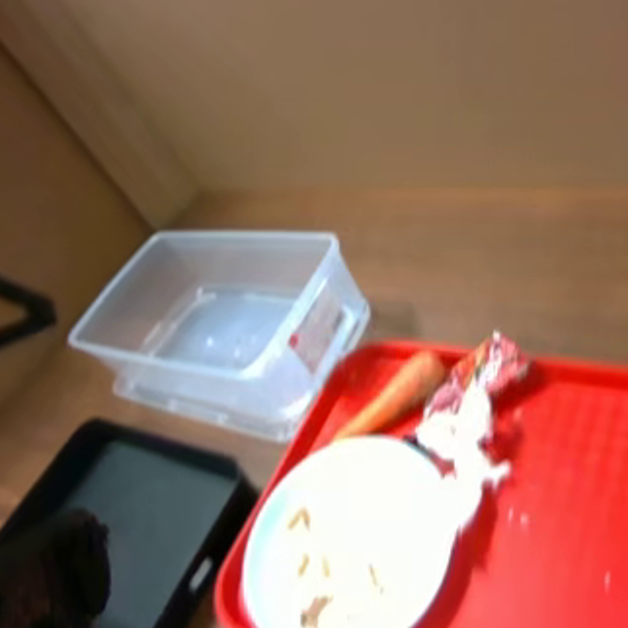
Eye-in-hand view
Question: Which direction, right or left, would a camera pan that heads away from the red serving tray at (556, 589)?
Answer: left

Question: If the red serving tray at (556, 589) had to be moved to sit on the centre marker, should it go left or right?
Answer: left

